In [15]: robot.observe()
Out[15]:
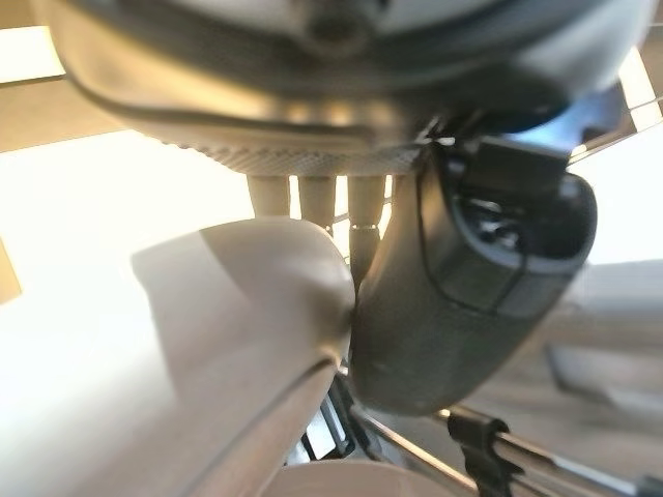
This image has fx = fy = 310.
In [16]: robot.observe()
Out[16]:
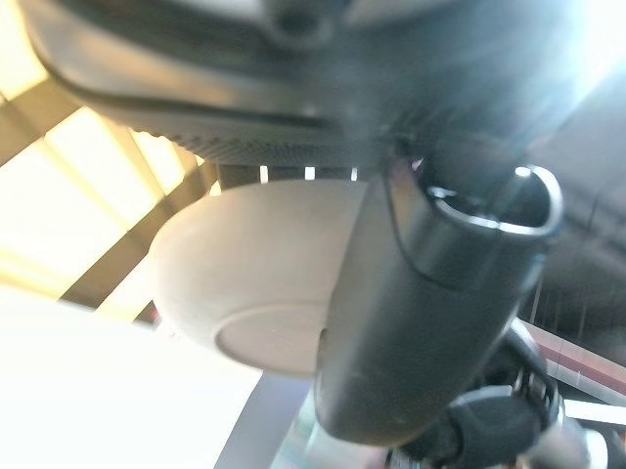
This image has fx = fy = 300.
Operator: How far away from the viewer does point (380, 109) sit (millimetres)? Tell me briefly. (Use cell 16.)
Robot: 56 mm, roughly.
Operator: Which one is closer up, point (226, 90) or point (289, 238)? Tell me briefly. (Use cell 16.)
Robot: The closer one is point (226, 90).
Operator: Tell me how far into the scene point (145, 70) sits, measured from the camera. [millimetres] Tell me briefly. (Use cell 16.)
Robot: About 51 mm.
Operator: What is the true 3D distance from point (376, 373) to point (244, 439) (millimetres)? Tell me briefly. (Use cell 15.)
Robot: Best guess: 38 mm.
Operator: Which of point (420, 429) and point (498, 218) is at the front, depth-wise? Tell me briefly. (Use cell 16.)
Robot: Point (498, 218), by the look of it.
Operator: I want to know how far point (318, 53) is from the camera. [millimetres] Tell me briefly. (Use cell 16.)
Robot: 47 mm, roughly.
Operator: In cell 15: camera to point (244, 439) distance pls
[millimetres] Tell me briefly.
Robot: Roughly 79 mm.
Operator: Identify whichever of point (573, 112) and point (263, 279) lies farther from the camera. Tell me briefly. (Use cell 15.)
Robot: Probably point (263, 279).
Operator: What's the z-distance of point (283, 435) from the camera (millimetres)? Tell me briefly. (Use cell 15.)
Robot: Roughly 91 mm.
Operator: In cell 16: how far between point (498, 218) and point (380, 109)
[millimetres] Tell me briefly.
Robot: That's roughly 29 mm.
